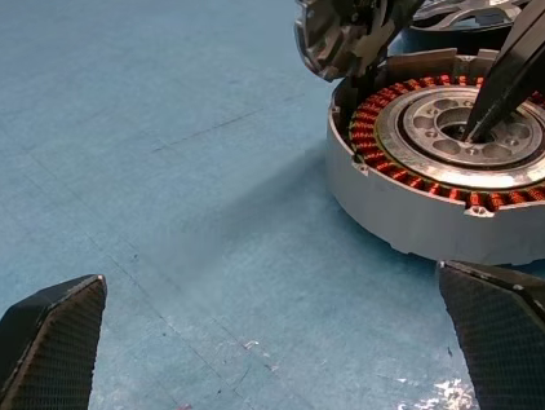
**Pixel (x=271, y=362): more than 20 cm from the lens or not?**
No

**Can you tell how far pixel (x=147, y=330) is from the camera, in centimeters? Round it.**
Looks like 15 cm.

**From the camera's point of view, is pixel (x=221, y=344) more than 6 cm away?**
Yes

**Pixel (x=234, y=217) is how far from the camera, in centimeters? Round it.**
19 cm from the camera.

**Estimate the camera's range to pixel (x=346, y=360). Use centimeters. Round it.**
That's 14 cm.

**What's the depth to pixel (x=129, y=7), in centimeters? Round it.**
Approximately 35 cm.

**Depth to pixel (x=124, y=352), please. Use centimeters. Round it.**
I'd estimate 15 cm.

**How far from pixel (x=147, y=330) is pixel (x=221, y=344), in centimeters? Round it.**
I'd say 2 cm.

